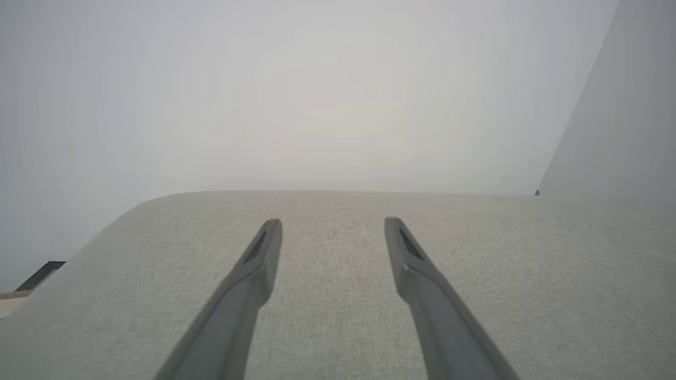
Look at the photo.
1. what depth is the point at (x=505, y=82) at
(in centimeters) Just the number.
54.5
2. Estimate depth: the point at (x=210, y=104). (in centimeters) Just the number.
53.5
3. How far away does the point at (x=369, y=77) sit from the point where this was shot, in centimeters? Just the number.
52.7
4. Is the point at (x=52, y=205) out past 30 cm from the camera?
Yes.
5. distance camera the point at (x=359, y=159)
(in centimeters) Just the number.
61.1
6. Find the distance between the point at (x=369, y=77) and the point at (x=137, y=132). (in centimeters) Just the number.
51.7
7. Check whether the point at (x=524, y=341) lies at a greater depth than the point at (x=137, y=132).
No.
8. I'm wondering how far the point at (x=210, y=104) is from the point at (x=524, y=341). (in centimeters) Just the number.
62.2
